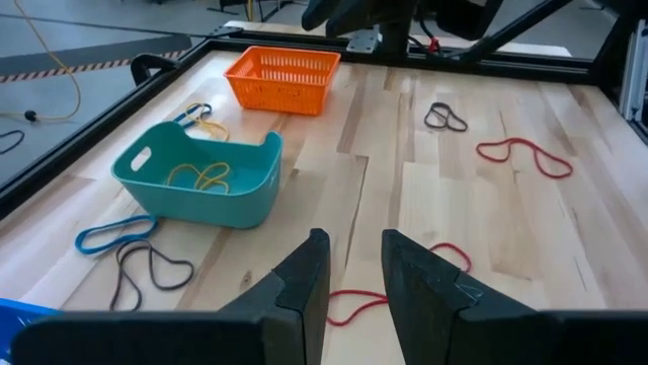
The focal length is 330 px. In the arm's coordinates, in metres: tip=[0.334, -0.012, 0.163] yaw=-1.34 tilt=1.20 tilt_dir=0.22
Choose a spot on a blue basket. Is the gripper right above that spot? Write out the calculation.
Blue basket: pixel (18, 313)
Spot straight below the gripper: below the image
Offset right in the image ~ -0.206 m
Offset up in the image ~ 0.033 m
Image right, in the arm's axes = (cos(yaw), sin(yaw)) = (cos(-1.34), sin(-1.34)) = (0.229, -0.973)
Image up, in the arm's axes = (-sin(yaw), cos(yaw)) = (0.973, 0.229)
Move = offset right * image right + offset up * image up = -0.206 * (0.229, -0.973) + 0.033 * (0.973, 0.229) = (-0.015, 0.208) m
New position = tip + move = (0.334, -0.012) + (-0.015, 0.208) = (0.319, 0.196) m
Distance to move = sqrt((-0.015)**2 + 0.208**2) = 0.209 m
Lined up (within 0.02 m)? 0.209 >= 0.02, so no
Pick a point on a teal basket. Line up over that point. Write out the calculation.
Teal basket: pixel (237, 208)
Spot straight below the gripper: below the image
Offset right in the image ~ -0.088 m
Offset up in the image ~ 0.141 m
Image right, in the arm's axes = (cos(yaw), sin(yaw)) = (cos(-1.34), sin(-1.34)) = (0.229, -0.973)
Image up, in the arm's axes = (-sin(yaw), cos(yaw)) = (0.973, 0.229)
Move = offset right * image right + offset up * image up = -0.088 * (0.229, -0.973) + 0.141 * (0.973, 0.229) = (0.117, 0.118) m
New position = tip + move = (0.334, -0.012) + (0.117, 0.118) = (0.451, 0.106) m
Distance to move = sqrt(0.117**2 + 0.118**2) = 0.166 m
Lined up already (within 0.02 m)? 0.166 >= 0.02, so no
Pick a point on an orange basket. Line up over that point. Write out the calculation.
Orange basket: pixel (270, 91)
Spot straight below the gripper: below the image
Offset right in the image ~ -0.089 m
Offset up in the image ~ 0.369 m
Image right, in the arm's axes = (cos(yaw), sin(yaw)) = (cos(-1.34), sin(-1.34)) = (0.229, -0.973)
Image up, in the arm's axes = (-sin(yaw), cos(yaw)) = (0.973, 0.229)
Move = offset right * image right + offset up * image up = -0.089 * (0.229, -0.973) + 0.369 * (0.973, 0.229) = (0.339, 0.171) m
New position = tip + move = (0.334, -0.012) + (0.339, 0.171) = (0.673, 0.159) m
Distance to move = sqrt(0.339**2 + 0.171**2) = 0.380 m
Lined up already (within 0.02 m)? 0.380 >= 0.02, so no
